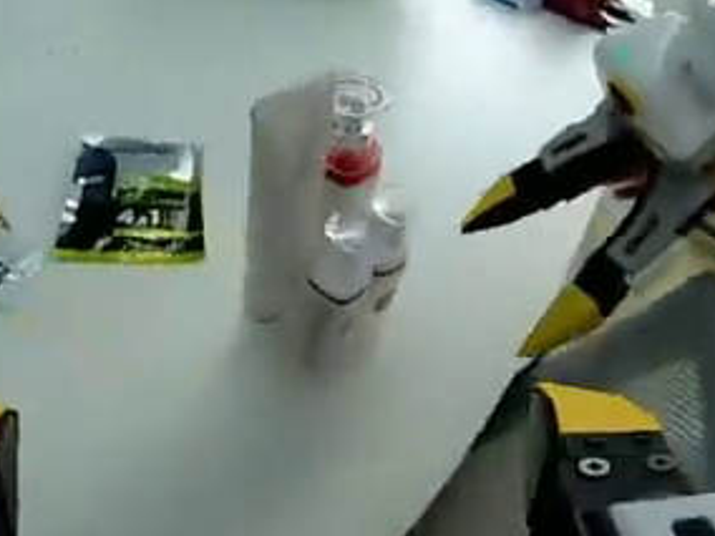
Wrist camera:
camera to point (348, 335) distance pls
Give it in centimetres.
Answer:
About 32.9 cm from the camera.
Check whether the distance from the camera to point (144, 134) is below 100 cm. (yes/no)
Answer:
Yes.
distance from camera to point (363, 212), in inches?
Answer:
Somewhere near 11.1 in.
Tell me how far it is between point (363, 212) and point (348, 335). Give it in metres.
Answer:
roughly 0.085 m
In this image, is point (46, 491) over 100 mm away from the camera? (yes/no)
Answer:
Yes.
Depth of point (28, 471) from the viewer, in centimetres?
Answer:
Estimated at 25.1 cm.
